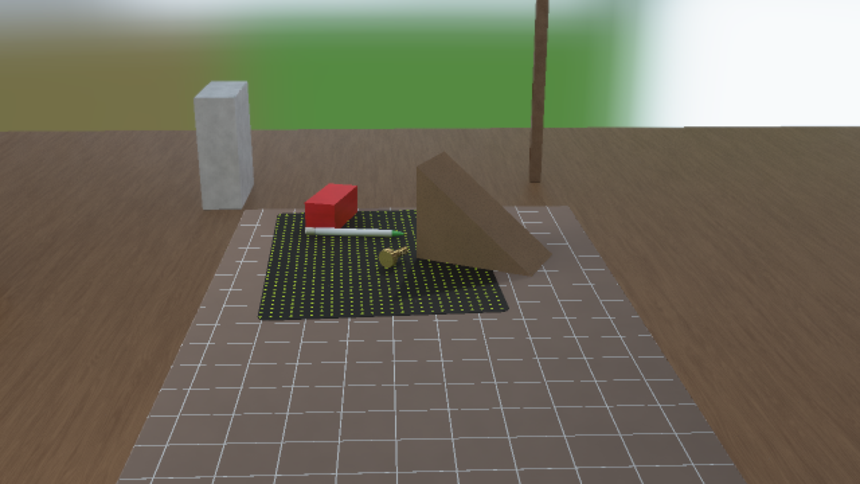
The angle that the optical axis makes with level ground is 20°.
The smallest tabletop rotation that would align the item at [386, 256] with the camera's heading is 36°.
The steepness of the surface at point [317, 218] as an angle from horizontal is 90°.
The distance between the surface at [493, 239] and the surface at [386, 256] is 5.4 in.
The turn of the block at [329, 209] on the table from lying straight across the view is 76°.
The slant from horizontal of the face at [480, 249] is 90°.
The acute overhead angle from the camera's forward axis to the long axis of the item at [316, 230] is 85°.
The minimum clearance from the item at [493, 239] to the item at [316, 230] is 1.8 in.
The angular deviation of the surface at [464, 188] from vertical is 52°.
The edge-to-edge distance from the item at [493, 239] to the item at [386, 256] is 0.4 in.
